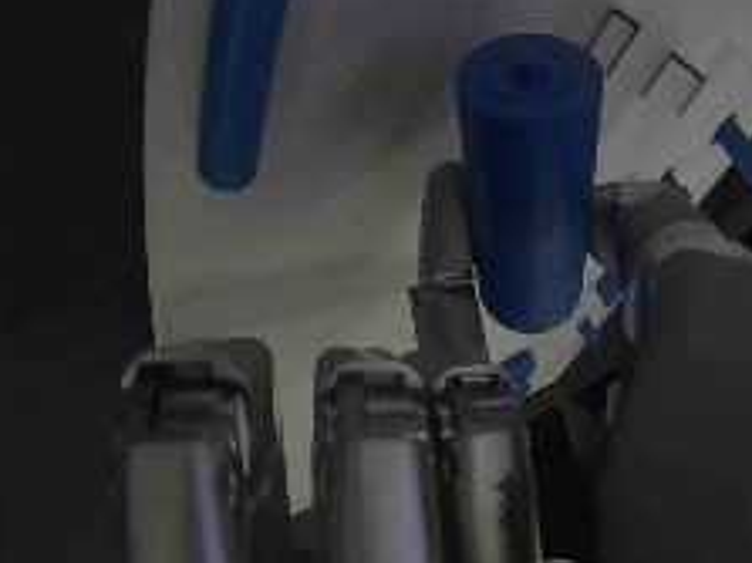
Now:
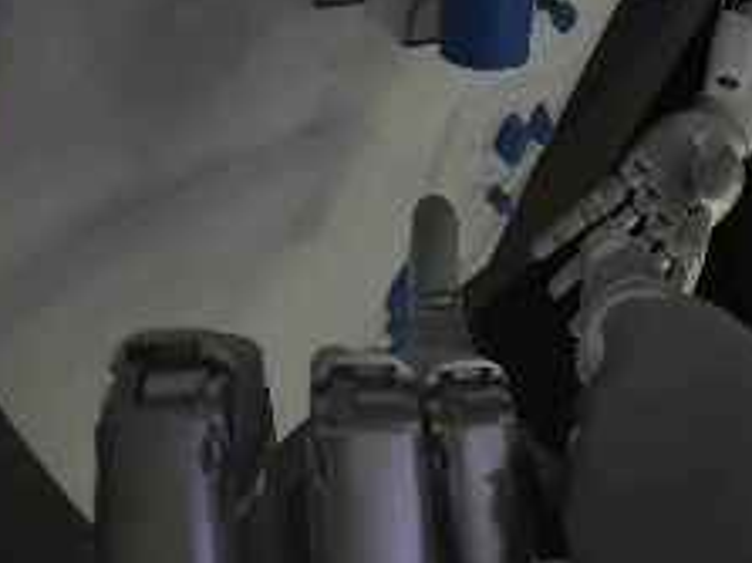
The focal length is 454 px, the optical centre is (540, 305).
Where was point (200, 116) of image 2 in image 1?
[404, 218]
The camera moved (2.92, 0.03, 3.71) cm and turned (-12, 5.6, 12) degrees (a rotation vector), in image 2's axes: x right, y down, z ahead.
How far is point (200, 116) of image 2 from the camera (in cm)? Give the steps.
Same point in image 1: (404, 218)
Lens distortion: too large to triangulate
Depth by eye ≈ 10.8 cm
